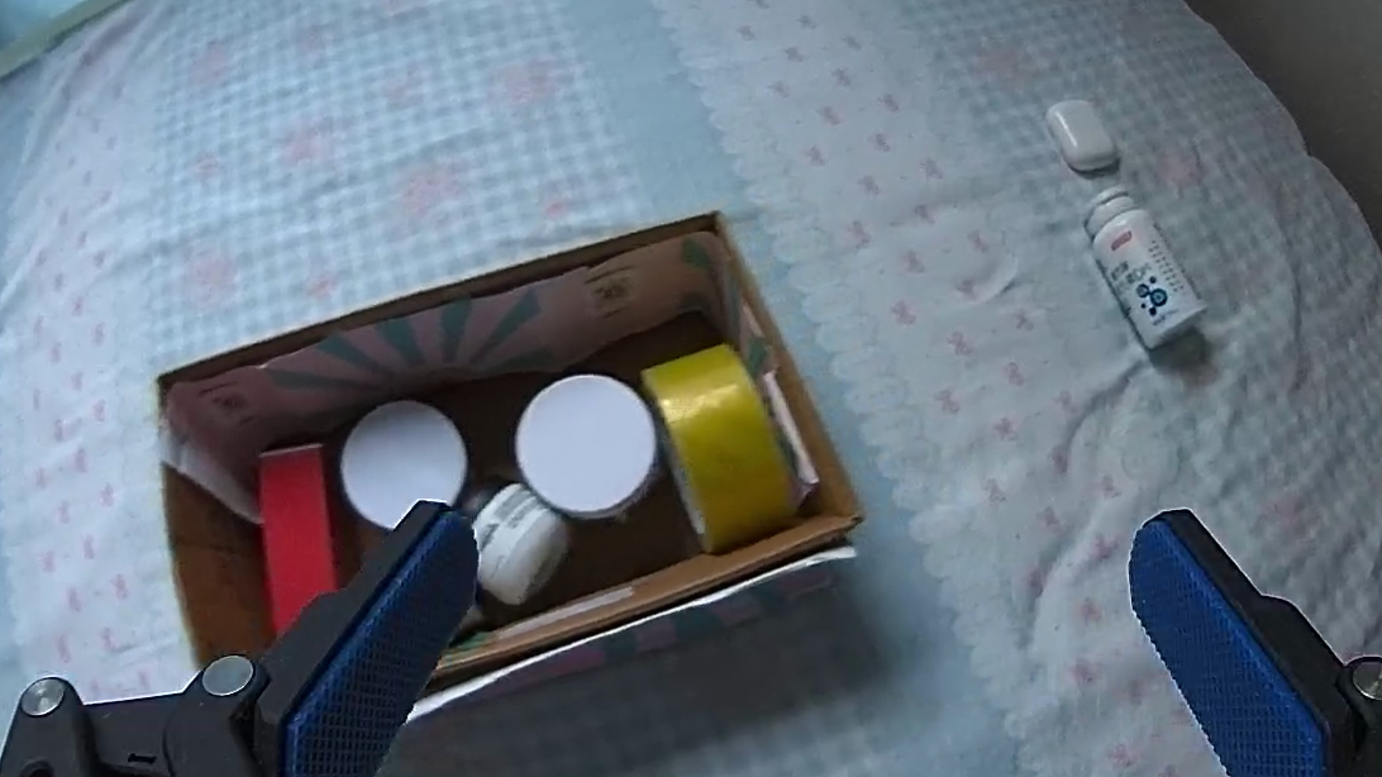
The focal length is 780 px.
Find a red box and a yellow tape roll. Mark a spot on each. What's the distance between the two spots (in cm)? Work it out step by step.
Red box: at (298, 543), depth ≈ 31.1 cm
Yellow tape roll: at (725, 442), depth ≈ 32.7 cm
Gap in the image plane ≈ 22.5 cm
Depth gap = 32.7 − 31.1 = 1.6 cm
Total distance = √(gap in the image plane² + depth gap²) = √(22.5² + 1.6²) = 22.6 cm
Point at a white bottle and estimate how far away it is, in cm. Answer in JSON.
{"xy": [1149, 284], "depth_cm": 45.7}
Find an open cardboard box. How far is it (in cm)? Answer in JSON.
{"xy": [200, 594], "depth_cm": 25.4}
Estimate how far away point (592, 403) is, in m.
0.360
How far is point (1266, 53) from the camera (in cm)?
75.2
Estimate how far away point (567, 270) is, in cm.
35.3
